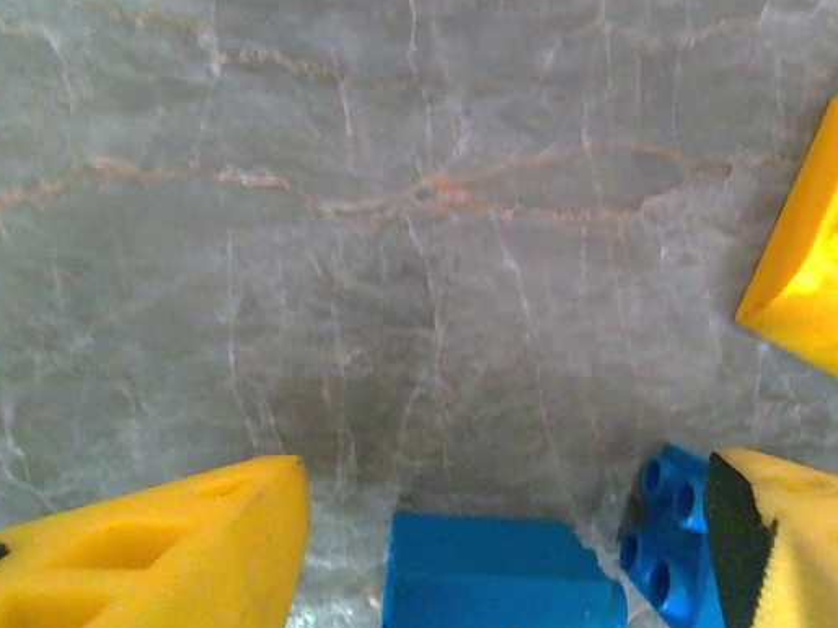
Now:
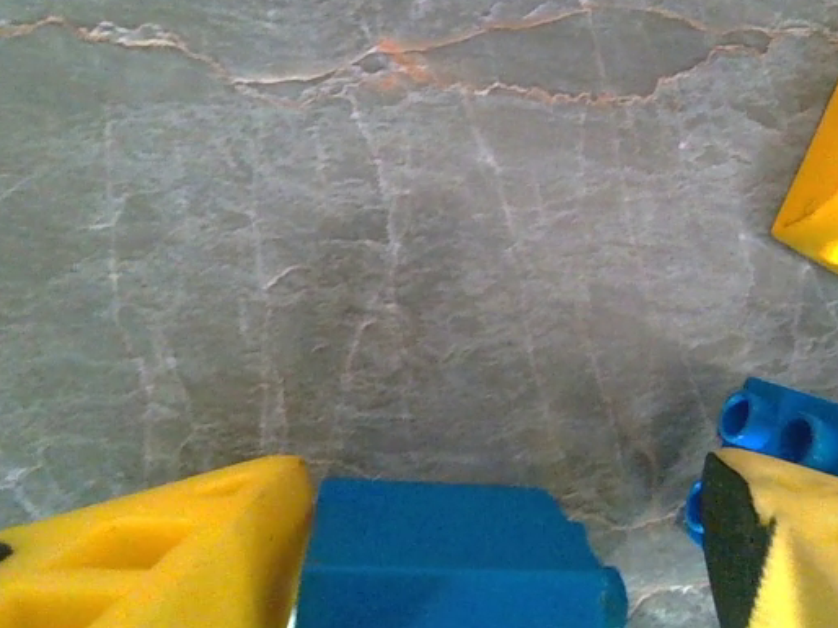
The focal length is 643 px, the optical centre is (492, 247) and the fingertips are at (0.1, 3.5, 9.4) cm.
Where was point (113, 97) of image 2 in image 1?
[234, 222]
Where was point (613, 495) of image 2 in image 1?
[609, 529]
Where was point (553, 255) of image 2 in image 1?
[561, 338]
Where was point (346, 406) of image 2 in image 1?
[402, 457]
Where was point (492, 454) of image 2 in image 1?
[514, 496]
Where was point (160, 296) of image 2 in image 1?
[264, 371]
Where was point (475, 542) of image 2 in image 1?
[507, 558]
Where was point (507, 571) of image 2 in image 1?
[527, 580]
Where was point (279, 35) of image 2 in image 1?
[355, 173]
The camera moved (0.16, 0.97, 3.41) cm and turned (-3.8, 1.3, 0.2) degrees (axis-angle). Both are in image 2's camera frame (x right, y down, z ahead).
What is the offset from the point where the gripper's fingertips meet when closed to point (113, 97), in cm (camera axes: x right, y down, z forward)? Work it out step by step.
Same point in image 1: (234, 222)
Lens distortion: small
With the camera's turn undone = (234, 222) rotated by (3.8, -1.3, -0.2) degrees = (215, 180)
Disparity in x = 215 - 113 = 102 px
Pixels from centre = 215 - 492 = -277 px
Depth = (focal length * move right - pixels from centre * move ahead) / disparity = (643 * 0.16 - (-277) * 3.41) / 102 = (102.88 - (-944.57)) / 102 = 1047.45 / 102 = 10.3 cm
Right of the camera = (x - centre x) * depth / focal length = (113 - 492) * 10.3 / 643 = -6.1 cm
Down from the camera = (y - centre y) * depth / focal length = (97 - 247) * 10.3 / 643 = -2.4 cm
From the fingertips = (right, down, depth) - fingertips = (-6.1, -2.4, 10.3) - (0.1, 3.5, 9.4) = (-6.2, -5.9, 0.9) cm
Would the fingertips close on that exact spot? no
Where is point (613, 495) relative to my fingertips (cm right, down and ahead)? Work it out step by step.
Same point in image 1: (609, 529)
Lens distortion: small
With the camera's turn undone = (609, 529) rotated by (3.8, -1.3, -0.2) degrees = (592, 478)
Disparity in x = 592 - 613 = -21 px
Pixels from centre = 592 - 492 = 100 px
Depth = (focal length * move right - pixels from centre * move ahead) / disparity = (643 * 0.16 - 100 * 3.41) / (-21) = (102.88 - 341) / (-21) = -238.12 / (-21) = 11.3 cm
Right of the camera = (x - centre x) * depth / focal length = (613 - 492) * 11.3 / 643 = 2.1 cm
Down from the camera = (y - centre y) * depth / focal length = (495 - 247) * 11.3 / 643 = 4.4 cm
From the fingertips = (right, down, depth) - fingertips = (2.1, 4.4, 11.3) - (0.1, 3.5, 9.4) = (2.0, 0.9, 1.9) cm
Would the fingertips close on that exact spot? maybe
